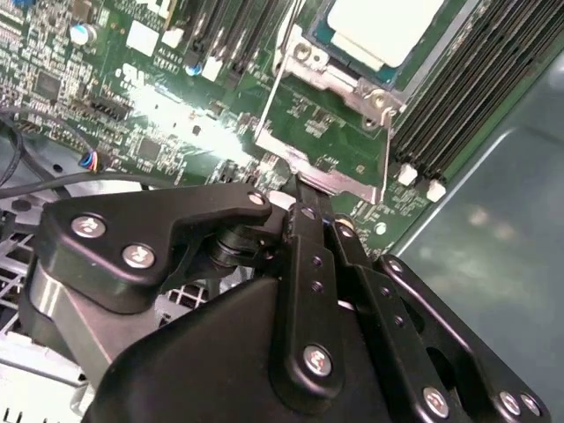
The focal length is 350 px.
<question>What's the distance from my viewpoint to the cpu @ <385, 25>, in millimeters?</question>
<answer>162</answer>
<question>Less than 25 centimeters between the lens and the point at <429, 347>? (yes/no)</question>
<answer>Yes.</answer>
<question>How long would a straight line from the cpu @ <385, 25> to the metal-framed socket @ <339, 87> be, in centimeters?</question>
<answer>3.5</answer>
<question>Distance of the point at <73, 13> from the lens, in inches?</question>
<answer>6.5</answer>
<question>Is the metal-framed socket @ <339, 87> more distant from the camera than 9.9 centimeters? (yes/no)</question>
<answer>Yes.</answer>
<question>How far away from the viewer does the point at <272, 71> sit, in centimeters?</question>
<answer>17.9</answer>
